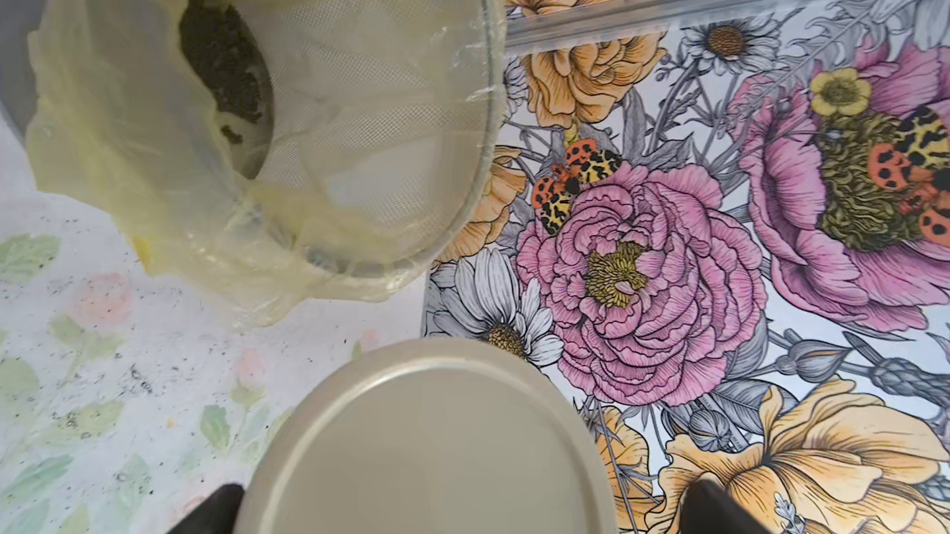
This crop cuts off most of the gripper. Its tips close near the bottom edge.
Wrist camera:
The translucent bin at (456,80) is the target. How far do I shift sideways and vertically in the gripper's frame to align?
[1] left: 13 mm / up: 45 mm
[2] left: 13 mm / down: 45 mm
[1] left: 13 mm / up: 45 mm
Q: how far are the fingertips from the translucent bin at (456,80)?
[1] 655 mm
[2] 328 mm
[2] 328 mm
